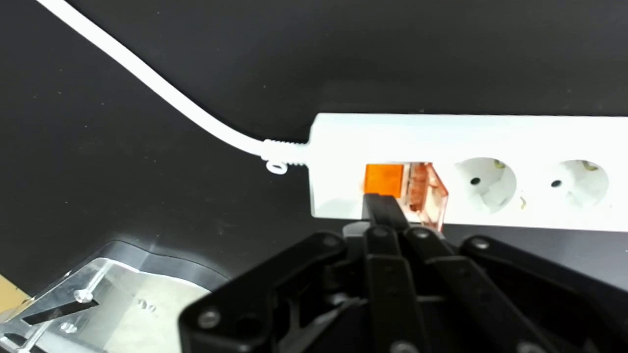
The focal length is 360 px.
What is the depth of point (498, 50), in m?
0.182
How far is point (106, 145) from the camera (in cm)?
23.9
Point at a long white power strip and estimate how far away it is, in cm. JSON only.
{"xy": [533, 170], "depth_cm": 18.0}
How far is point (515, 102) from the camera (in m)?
0.197
